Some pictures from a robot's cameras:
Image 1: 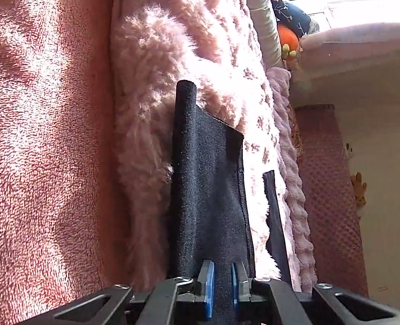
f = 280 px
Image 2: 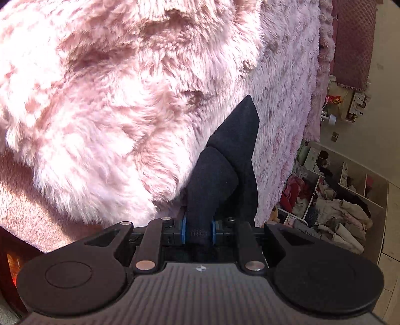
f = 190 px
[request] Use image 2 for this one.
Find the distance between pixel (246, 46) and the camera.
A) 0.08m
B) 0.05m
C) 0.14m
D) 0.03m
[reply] C
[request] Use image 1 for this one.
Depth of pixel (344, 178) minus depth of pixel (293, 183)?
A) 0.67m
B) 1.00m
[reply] B
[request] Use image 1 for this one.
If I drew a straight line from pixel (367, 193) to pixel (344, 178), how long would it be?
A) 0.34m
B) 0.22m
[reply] A
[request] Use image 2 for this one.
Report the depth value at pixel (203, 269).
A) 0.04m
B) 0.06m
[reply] B
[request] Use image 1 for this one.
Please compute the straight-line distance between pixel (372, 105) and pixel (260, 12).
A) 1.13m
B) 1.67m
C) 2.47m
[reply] B
